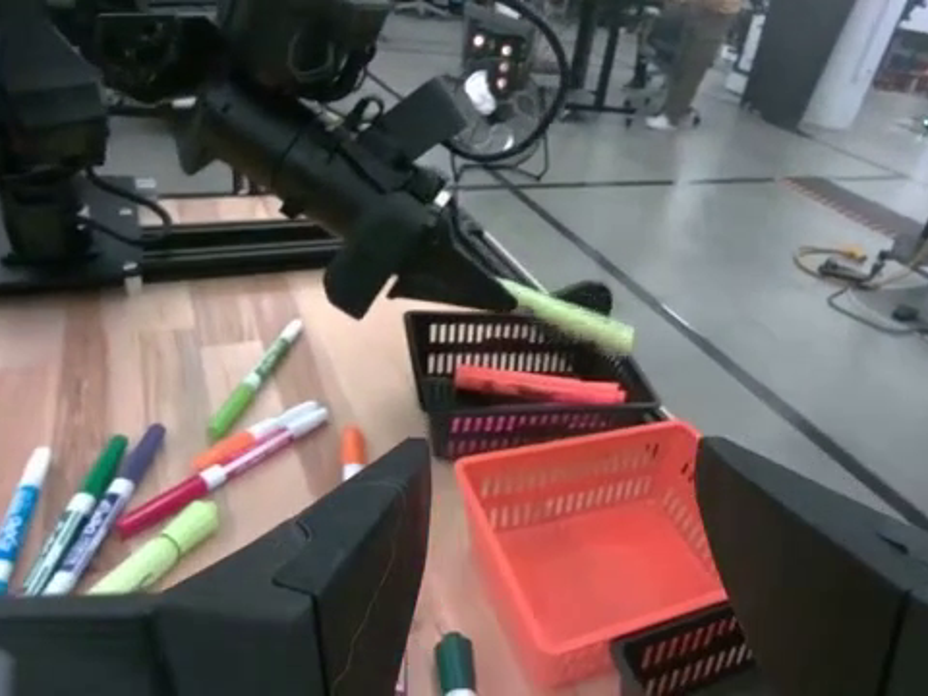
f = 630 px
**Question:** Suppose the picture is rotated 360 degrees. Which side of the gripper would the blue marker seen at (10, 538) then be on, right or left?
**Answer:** left

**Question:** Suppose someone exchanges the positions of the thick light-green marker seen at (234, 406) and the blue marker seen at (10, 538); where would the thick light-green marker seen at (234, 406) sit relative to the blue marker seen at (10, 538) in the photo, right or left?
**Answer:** left

